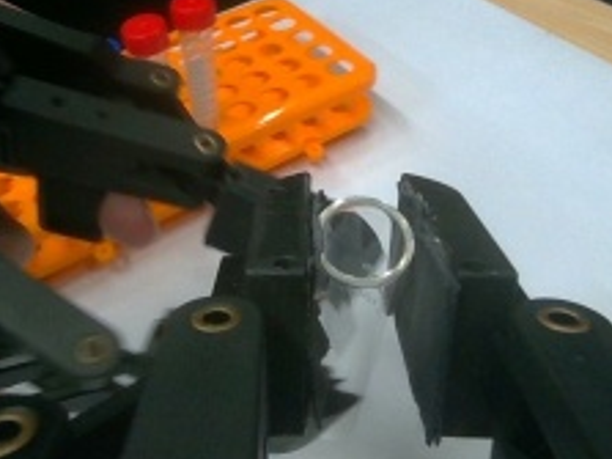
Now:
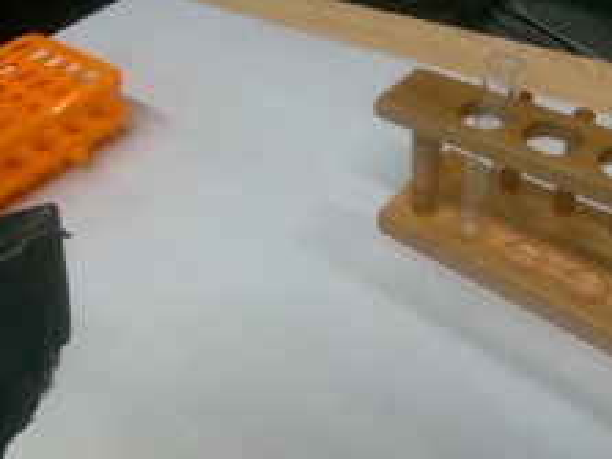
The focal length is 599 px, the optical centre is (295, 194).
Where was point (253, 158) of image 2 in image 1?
[508, 201]
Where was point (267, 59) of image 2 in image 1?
[527, 71]
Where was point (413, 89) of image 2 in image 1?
out of view
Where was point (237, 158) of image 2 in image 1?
[488, 196]
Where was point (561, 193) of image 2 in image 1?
out of view
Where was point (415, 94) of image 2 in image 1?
out of view
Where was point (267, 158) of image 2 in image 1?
[525, 205]
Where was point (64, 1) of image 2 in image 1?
out of view
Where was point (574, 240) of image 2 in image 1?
out of view
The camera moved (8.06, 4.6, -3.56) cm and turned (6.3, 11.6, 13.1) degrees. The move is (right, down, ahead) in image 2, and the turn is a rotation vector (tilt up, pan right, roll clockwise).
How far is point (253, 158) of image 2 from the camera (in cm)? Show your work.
In image 1: (508, 201)
Lens distortion: small
Without the rotation = (508, 201) rotated by (-6.3, -11.6, -13.1) degrees = (384, 232)
Shift in x = 384 - 253 = 131 px
Pixels from centre = 384 - 295 = 89 px
Depth = (focal length * move right - pixels from centre * move ahead) / shift = (599 * 8.06 - 89 * (-3.56)) / 131 = (4827.94 - (-316.84)) / 131 = 5144.78 / 131 = 39.3 cm
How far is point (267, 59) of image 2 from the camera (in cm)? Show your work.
In image 1: (527, 71)
Lens distortion: small
Without the rotation = (527, 71) rotated by (-6.3, -11.6, -13.1) degrees = (370, 110)
Shift in x = 370 - 267 = 103 px
Pixels from centre = 370 - 295 = 75 px
Depth = (focal length * move right - pixels from centre * move ahead) / shift = (599 * 8.06 - 75 * (-3.56)) / 103 = (4827.94 - (-267)) / 103 = 5094.94 / 103 = 49.5 cm
